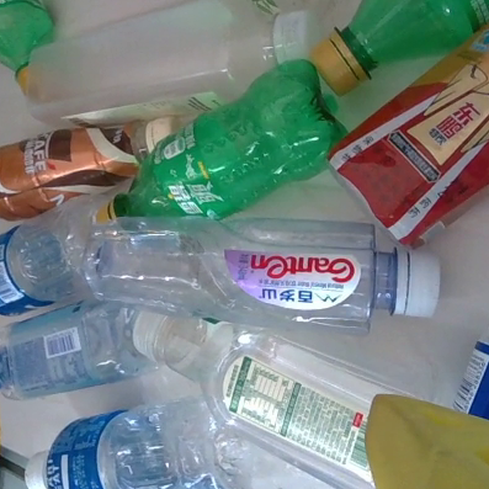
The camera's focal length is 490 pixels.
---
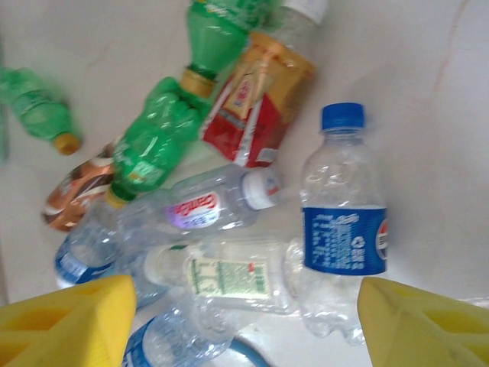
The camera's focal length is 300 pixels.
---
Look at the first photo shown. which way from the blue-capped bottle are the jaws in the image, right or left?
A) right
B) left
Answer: A
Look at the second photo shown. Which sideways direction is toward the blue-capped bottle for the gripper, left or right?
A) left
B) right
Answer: B
